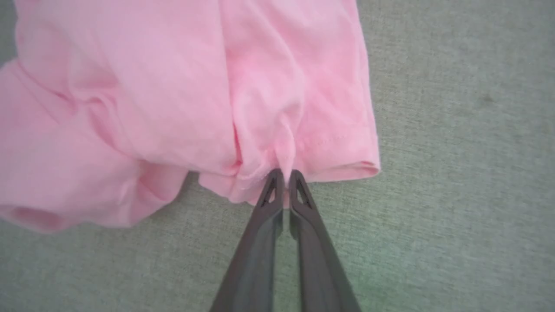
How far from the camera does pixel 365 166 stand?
0.102m

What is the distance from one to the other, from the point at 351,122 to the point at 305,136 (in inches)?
0.89

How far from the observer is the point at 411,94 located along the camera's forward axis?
11.4cm

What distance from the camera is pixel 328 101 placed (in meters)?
0.105

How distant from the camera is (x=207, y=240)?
0.108 meters

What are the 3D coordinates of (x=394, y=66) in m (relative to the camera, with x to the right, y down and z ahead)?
(0.065, -0.050, 0.119)

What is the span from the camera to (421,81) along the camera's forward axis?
116 millimetres

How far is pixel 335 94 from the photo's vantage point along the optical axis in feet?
0.344

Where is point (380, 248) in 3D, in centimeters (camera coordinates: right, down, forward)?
(4.9, 4.4, 10.0)

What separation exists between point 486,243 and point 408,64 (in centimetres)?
9.8

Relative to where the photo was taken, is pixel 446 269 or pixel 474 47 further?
pixel 474 47

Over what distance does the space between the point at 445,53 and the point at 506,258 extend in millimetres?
110

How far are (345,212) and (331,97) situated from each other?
0.187 ft

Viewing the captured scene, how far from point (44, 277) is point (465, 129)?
9.59 inches

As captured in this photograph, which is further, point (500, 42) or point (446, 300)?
point (500, 42)

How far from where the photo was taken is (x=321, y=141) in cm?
10.3

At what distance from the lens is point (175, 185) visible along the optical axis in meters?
0.106

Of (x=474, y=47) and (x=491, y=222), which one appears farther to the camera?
(x=474, y=47)

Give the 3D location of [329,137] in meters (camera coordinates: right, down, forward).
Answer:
(0.025, -0.009, 0.102)

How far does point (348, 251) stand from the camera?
101mm

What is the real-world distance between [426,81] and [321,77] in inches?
2.36
